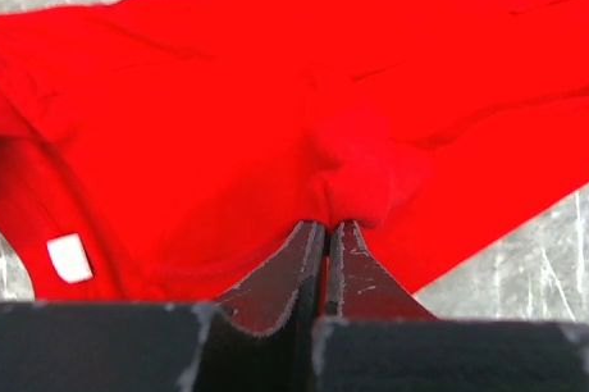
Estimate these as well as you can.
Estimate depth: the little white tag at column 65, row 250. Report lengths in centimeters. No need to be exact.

about 28 centimeters

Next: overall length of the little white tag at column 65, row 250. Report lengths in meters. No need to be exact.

about 0.03 meters

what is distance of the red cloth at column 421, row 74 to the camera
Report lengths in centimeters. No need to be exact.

about 38 centimeters

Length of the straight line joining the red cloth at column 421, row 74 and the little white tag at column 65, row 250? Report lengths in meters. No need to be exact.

about 0.27 meters

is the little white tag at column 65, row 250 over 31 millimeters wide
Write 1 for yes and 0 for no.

0

